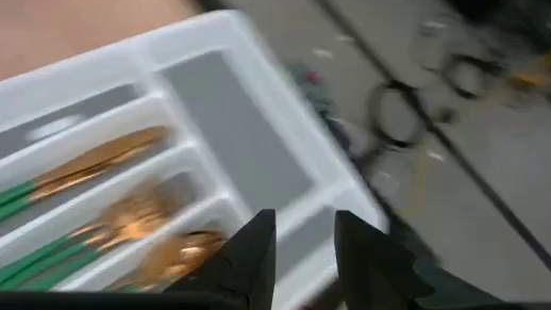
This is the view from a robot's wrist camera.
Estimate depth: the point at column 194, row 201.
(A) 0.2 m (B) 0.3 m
B
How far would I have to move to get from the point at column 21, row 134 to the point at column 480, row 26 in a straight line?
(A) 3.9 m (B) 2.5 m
B
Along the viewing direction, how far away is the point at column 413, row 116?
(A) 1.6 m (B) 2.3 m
A
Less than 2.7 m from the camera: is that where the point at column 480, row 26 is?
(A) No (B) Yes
B
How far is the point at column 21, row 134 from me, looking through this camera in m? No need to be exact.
0.3 m
